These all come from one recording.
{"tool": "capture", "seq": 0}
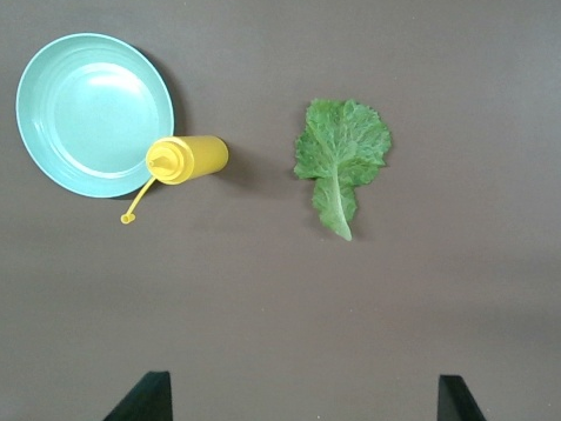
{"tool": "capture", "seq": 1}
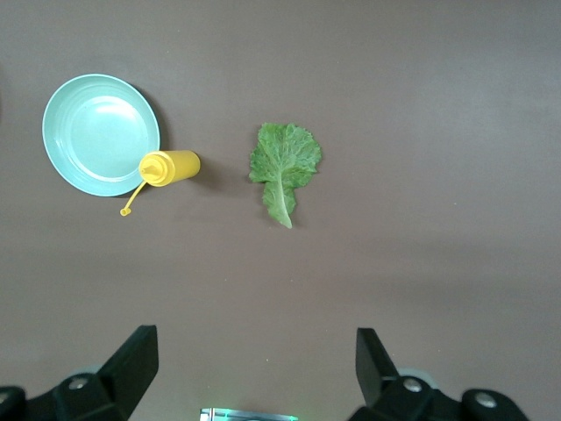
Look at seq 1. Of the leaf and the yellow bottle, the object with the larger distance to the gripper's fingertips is the leaf.
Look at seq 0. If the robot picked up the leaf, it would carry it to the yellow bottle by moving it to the left in the frame.
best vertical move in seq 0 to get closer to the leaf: up
